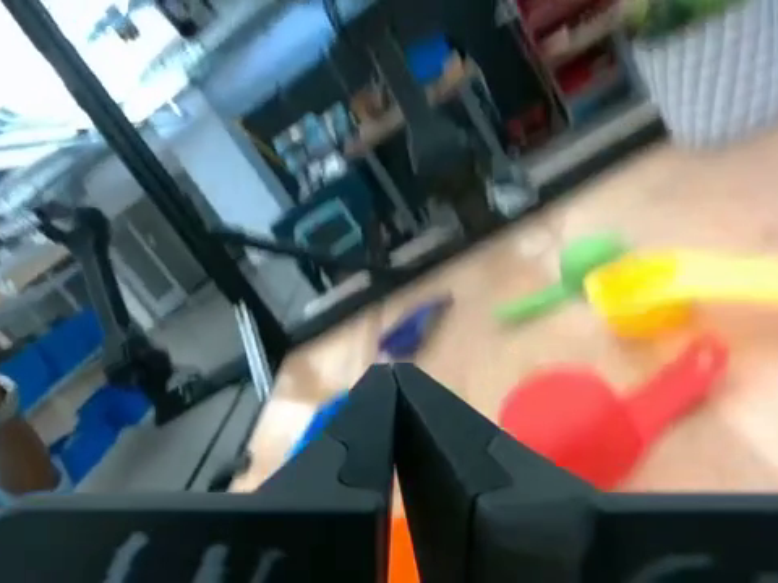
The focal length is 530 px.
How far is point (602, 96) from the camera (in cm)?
338.3
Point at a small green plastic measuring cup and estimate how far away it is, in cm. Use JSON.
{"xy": [589, 251], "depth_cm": 45.9}
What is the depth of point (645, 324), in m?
0.361
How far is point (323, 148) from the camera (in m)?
2.985
